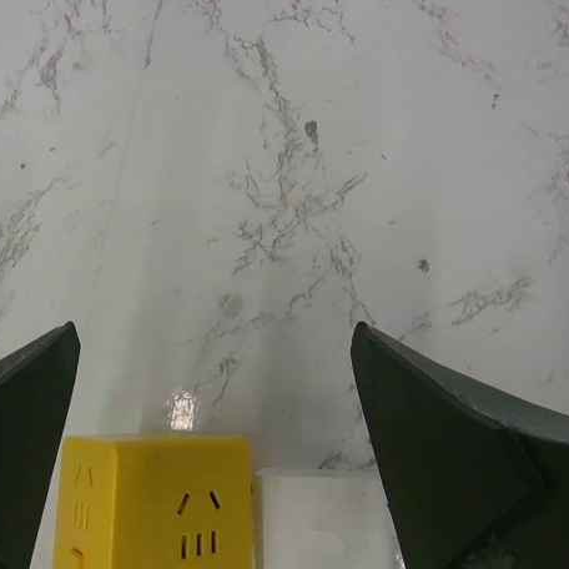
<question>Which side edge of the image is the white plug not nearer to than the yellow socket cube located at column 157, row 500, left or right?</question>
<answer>Left.</answer>
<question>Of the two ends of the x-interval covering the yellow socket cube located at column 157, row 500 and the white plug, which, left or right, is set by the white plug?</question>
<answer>Right.</answer>
